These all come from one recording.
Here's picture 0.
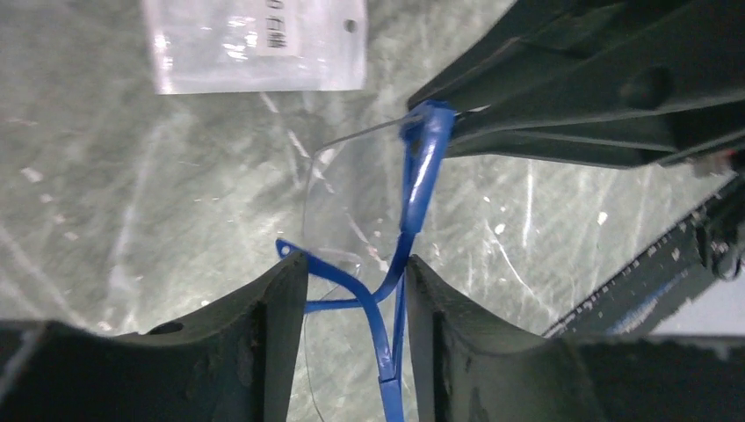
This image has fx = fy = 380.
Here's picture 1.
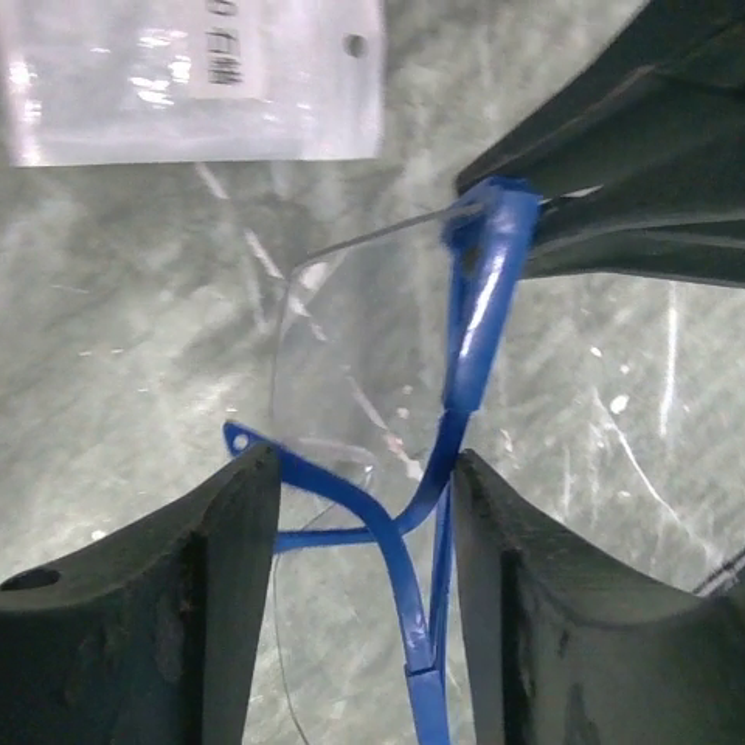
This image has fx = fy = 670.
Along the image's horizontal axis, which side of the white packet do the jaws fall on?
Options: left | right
right
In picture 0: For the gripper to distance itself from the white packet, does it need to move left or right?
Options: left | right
right
